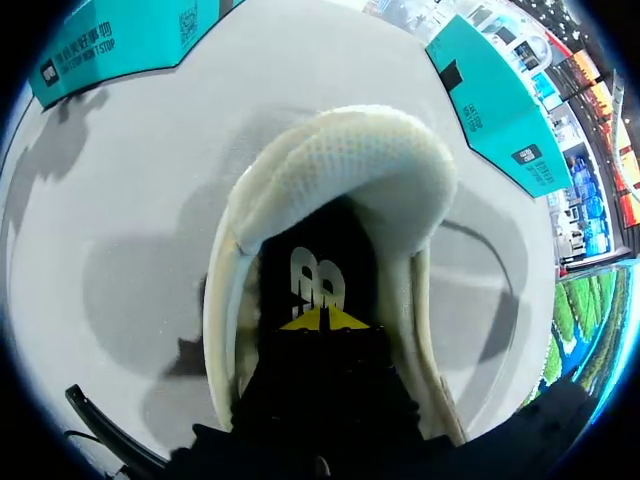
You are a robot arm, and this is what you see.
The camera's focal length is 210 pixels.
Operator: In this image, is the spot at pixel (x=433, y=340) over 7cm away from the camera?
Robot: yes
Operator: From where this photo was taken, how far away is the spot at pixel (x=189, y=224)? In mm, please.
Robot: approximately 124mm
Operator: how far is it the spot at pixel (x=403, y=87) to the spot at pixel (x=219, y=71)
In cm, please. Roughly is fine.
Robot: approximately 23cm
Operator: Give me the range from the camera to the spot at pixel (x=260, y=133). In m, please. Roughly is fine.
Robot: approximately 0.15m
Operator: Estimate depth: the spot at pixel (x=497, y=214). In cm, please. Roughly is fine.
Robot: approximately 24cm
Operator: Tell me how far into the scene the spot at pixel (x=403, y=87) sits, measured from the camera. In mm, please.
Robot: approximately 228mm
